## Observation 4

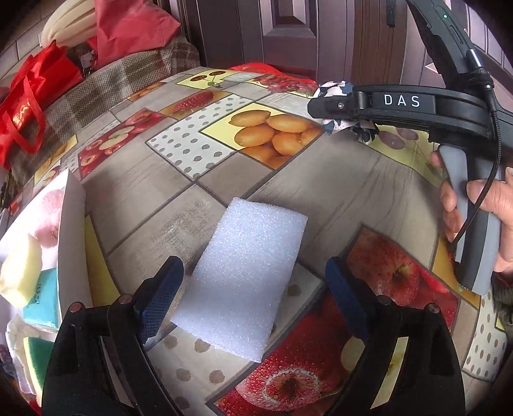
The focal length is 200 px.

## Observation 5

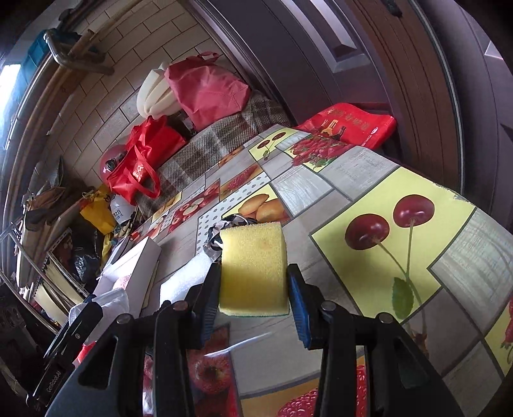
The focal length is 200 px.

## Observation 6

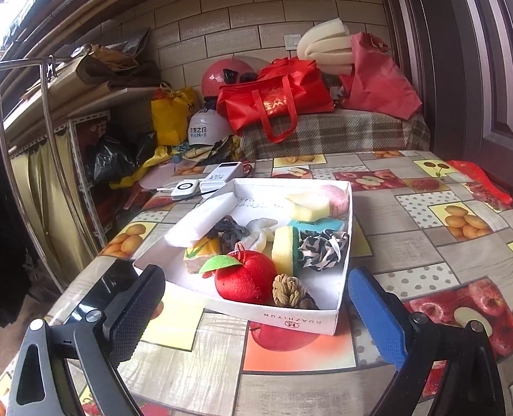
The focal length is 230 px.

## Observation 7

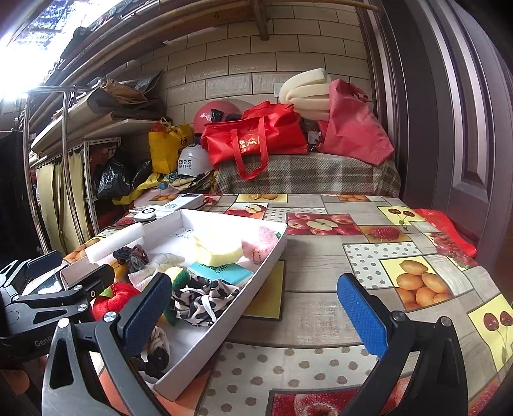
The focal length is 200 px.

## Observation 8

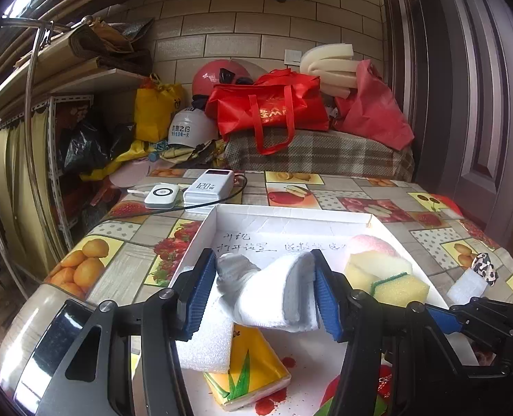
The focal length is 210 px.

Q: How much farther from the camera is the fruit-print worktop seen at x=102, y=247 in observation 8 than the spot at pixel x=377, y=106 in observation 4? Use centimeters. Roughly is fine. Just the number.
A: 16
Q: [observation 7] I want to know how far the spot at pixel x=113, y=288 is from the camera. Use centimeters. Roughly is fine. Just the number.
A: 16
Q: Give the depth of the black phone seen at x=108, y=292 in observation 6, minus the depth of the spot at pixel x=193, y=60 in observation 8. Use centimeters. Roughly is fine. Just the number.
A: -55
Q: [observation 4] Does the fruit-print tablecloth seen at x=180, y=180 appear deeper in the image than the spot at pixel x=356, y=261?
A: yes
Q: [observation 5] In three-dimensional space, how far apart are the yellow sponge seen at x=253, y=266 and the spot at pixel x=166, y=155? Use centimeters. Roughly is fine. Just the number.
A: 75
